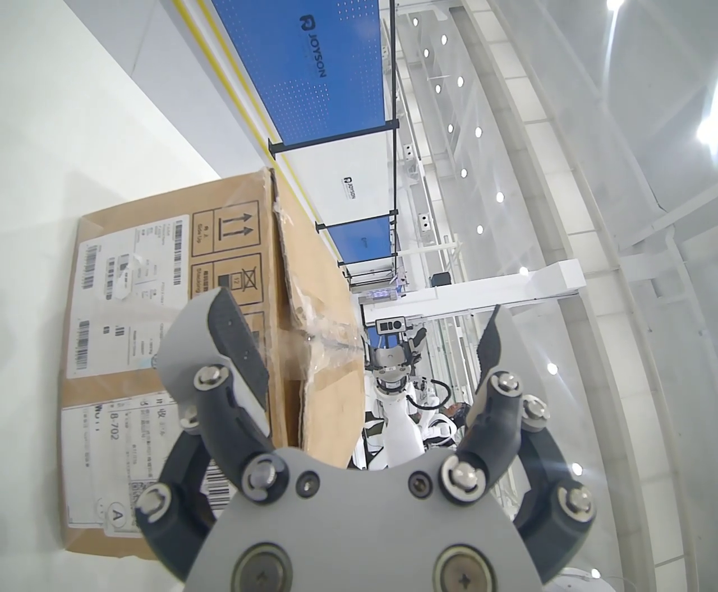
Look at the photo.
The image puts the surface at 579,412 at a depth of 4.69 metres.
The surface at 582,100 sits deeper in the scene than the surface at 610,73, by 0.59 metres.
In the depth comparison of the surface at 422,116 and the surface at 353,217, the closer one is the surface at 353,217.
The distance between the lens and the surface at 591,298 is 4.25 metres.
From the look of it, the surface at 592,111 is 4.03 metres from the camera.
